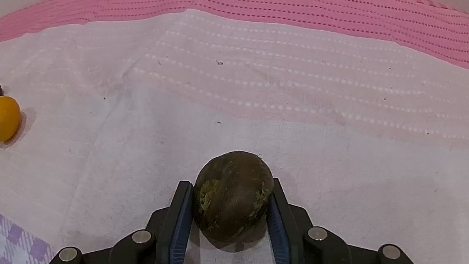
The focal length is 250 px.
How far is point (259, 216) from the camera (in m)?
0.100
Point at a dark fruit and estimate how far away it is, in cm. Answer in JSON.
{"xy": [233, 200], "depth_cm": 9.6}
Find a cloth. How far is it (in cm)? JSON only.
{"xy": [271, 91], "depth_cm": 17.4}
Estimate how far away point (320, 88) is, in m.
0.175
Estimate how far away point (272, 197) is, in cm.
10.3
